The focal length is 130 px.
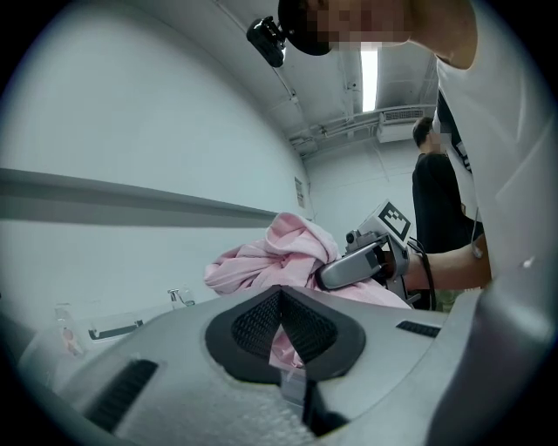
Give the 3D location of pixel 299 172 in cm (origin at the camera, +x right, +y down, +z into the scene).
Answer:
(37.7, -87.3, 223.2)

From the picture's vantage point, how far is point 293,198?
1.799 metres

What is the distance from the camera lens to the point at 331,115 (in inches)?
68.38

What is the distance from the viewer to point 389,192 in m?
1.931

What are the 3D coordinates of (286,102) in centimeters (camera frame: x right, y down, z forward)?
(11.0, -158.5, 138.8)

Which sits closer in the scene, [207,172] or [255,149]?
[207,172]

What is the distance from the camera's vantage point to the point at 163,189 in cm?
50.1

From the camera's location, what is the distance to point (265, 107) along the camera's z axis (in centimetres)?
148.8

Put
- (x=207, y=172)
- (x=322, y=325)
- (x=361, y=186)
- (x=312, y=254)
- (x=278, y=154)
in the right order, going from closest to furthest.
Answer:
(x=322, y=325)
(x=312, y=254)
(x=207, y=172)
(x=278, y=154)
(x=361, y=186)

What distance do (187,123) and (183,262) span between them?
2.795 ft

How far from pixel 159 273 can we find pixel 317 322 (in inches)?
32.45

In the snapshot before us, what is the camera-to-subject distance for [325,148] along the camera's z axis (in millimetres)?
2362

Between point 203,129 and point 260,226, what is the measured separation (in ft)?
3.179

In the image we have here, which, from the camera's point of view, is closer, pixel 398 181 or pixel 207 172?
pixel 207 172

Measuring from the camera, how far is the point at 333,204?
235.7 cm

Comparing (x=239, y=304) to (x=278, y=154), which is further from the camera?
(x=278, y=154)

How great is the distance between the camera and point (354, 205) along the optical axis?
2197 mm

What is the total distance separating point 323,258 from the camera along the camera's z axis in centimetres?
12.9

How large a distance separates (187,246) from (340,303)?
34.02 inches

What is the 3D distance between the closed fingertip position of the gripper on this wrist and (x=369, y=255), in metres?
0.101

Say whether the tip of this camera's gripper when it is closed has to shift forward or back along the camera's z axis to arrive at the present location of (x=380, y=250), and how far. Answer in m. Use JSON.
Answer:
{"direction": "forward", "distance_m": 0.039}

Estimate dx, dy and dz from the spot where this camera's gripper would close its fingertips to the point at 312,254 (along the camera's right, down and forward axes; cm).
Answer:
(2.6, -2.1, 1.6)

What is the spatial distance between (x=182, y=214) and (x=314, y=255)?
2.760 ft

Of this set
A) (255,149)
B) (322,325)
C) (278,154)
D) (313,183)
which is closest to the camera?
(322,325)

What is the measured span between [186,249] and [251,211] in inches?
24.23

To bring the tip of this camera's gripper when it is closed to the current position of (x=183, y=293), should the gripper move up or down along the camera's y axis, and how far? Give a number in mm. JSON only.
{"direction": "down", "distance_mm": 354}

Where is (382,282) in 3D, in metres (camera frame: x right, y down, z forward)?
(0.152, 0.088, 0.154)
